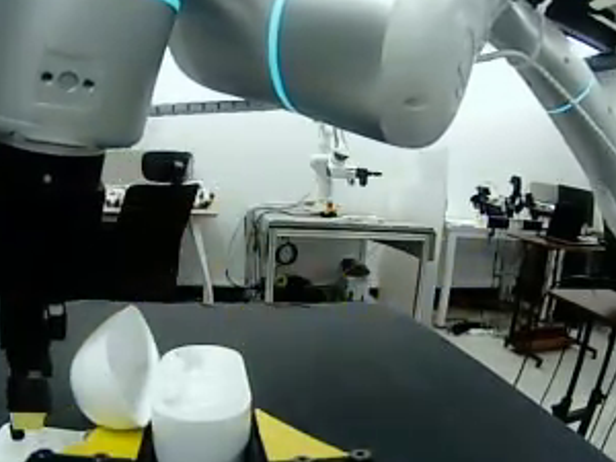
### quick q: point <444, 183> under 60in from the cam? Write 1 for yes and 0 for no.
0

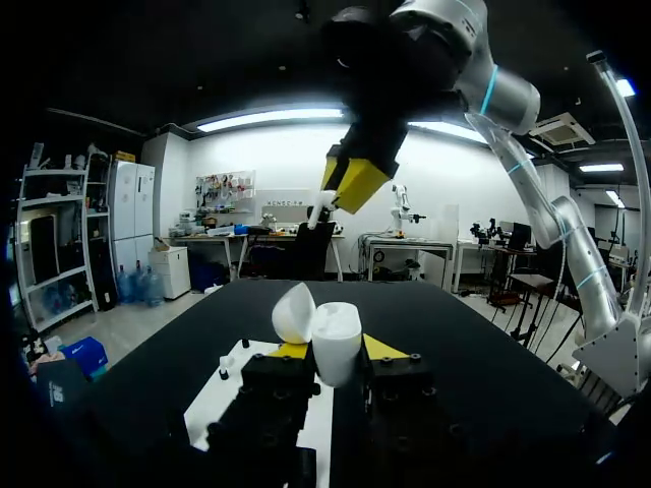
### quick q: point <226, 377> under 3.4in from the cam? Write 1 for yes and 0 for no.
0

